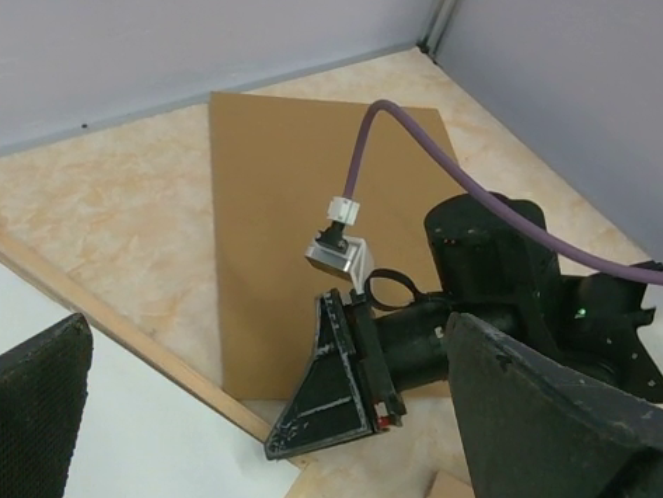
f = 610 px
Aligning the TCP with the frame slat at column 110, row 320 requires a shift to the left.
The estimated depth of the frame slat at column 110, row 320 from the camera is 541 millimetres.
